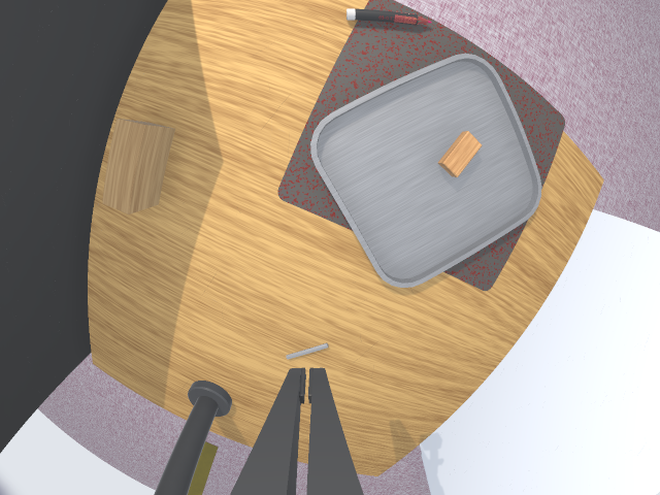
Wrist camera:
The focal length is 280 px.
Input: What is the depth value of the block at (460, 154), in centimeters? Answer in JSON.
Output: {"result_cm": 30.5}
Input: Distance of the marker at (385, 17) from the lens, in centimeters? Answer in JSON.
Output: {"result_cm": 26.1}
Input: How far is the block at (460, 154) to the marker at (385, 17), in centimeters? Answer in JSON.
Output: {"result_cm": 20.1}
